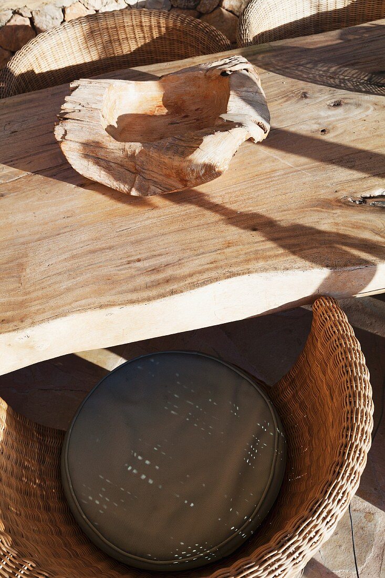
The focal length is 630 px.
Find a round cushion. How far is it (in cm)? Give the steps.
Location: (173, 461)
Endpoints: (82, 528), (264, 393)
Apparent size = sqrt((264 - 82)^2 + (528 - 393)^2) = 227 px
Real size: about 45.6 cm
Depth = focal length * real size / apparent size = 630 * 45.6 / 227 = 126.6 cm
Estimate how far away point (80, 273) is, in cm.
129.2
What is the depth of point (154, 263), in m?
1.293
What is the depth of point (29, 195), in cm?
144.4
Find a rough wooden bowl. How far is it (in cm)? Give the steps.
Location: (162, 125)
Endpoints: (62, 146), (266, 104)
Apparent size = sqrt((266 - 62)^2 + (146 - 104)^2) = 208 px
Real size: about 47.7 cm
Depth = focal length * real size / apparent size = 630 * 47.7 / 208 = 144.5 cm
